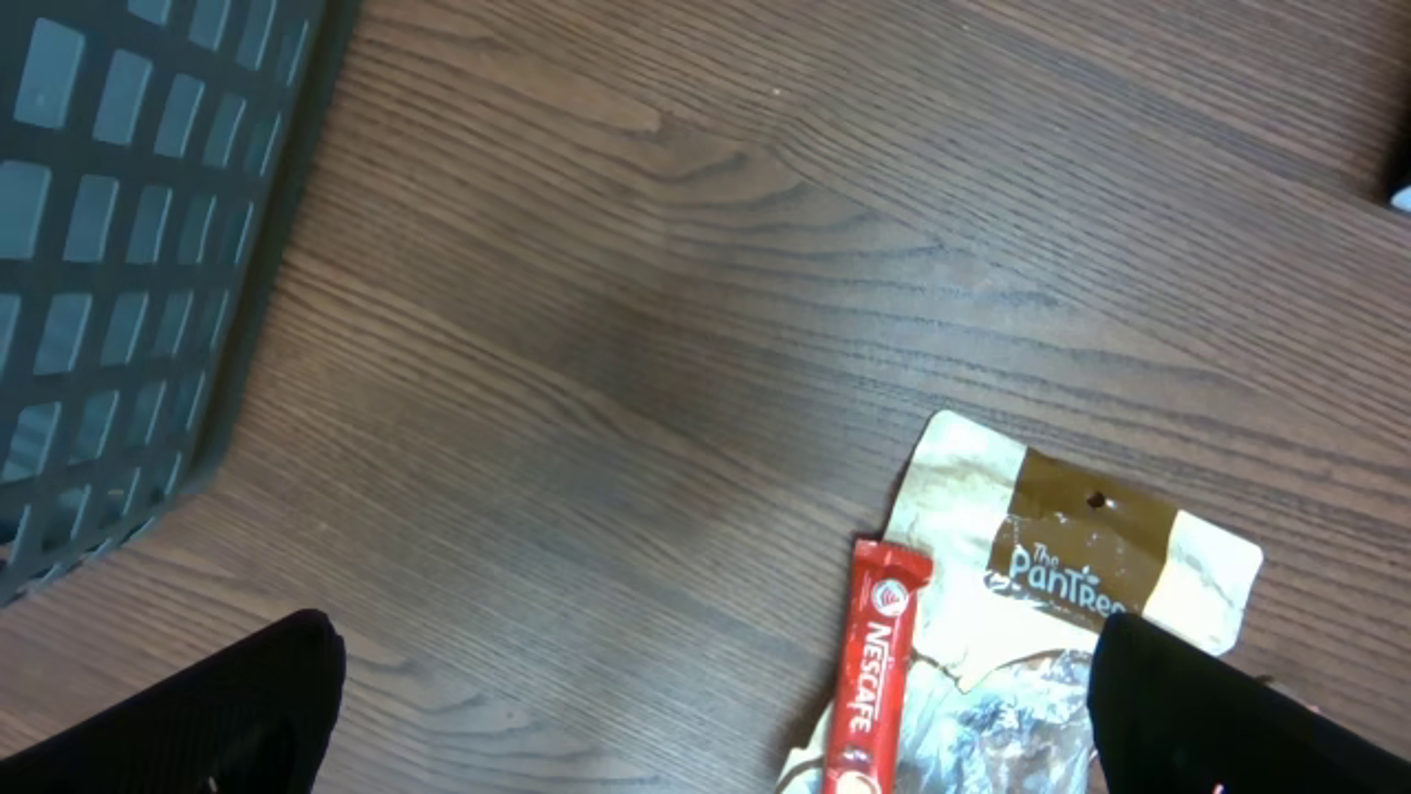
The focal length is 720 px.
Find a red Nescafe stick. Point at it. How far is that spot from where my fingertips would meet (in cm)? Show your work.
Where the fingertips would meet: pixel (701, 651), depth ≈ 9.5 cm
Red Nescafe stick: pixel (889, 565), depth ≈ 30.9 cm
Ahead = object depth - fingertip depth = 30.9 - 9.5 = 21.4 cm
Right of the fingertips ≈ 7.9 cm
Down from the fingertips ≈ 3.9 cm
Distance = sqrt(ahead^2 + right^2 + down^2) = sqrt(21.4^2 + 7.9^2 + 3.9^2) = 23.1 cm
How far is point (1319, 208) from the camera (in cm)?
29.5
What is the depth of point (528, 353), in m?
0.33
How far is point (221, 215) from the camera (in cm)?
26.5
